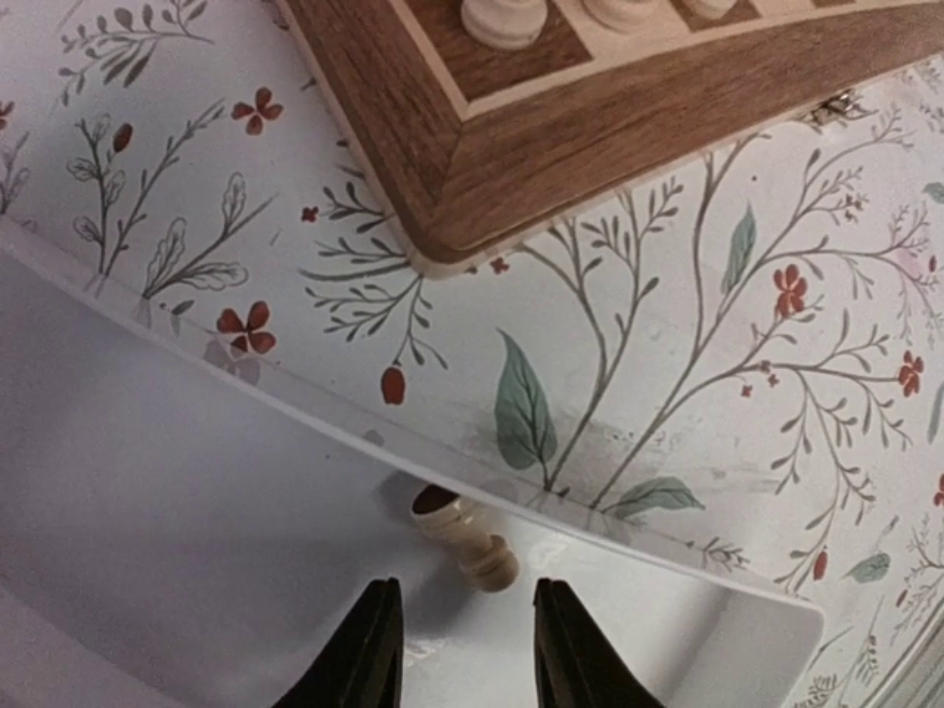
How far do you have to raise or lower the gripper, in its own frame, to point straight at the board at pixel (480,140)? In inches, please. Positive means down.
-3.3
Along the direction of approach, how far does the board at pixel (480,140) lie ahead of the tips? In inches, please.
1.4
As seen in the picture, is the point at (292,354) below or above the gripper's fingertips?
Above.
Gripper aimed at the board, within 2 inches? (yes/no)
No.
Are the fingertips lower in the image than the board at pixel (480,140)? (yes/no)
Yes.
